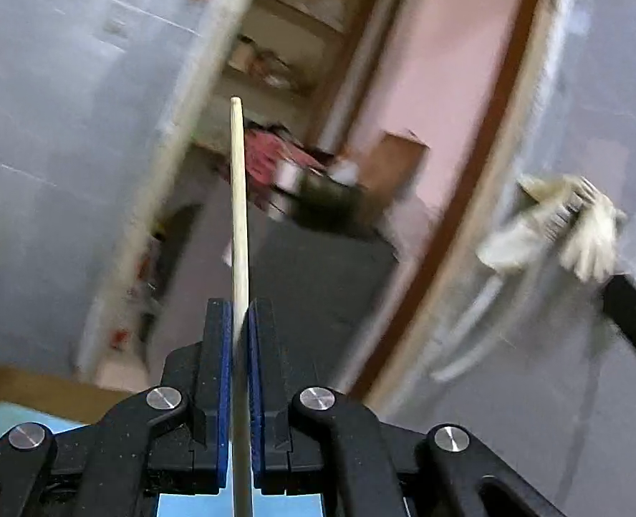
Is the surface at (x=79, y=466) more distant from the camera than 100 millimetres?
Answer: no
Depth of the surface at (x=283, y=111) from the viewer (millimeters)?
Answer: About 2064 millimetres.
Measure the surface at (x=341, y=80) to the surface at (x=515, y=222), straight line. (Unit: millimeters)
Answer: 1342 millimetres
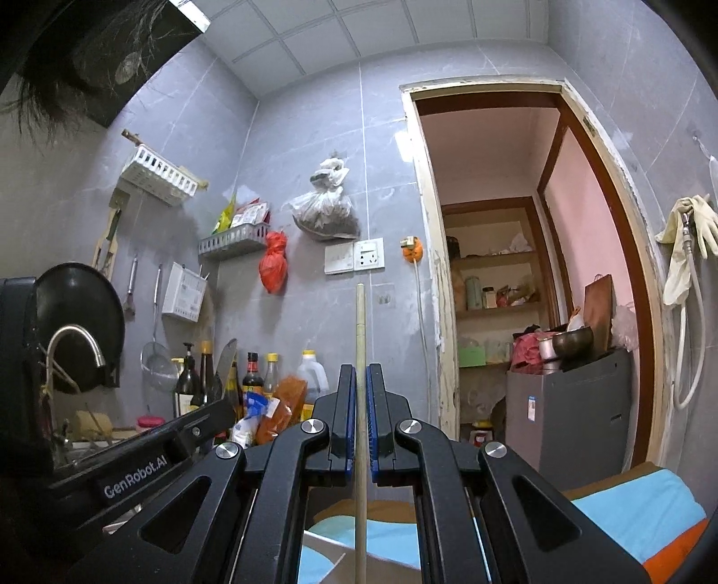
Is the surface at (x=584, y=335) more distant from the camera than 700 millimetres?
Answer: yes
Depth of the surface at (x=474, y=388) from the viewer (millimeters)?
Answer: About 1688 millimetres.
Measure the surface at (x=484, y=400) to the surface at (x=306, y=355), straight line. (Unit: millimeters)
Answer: 1481 millimetres
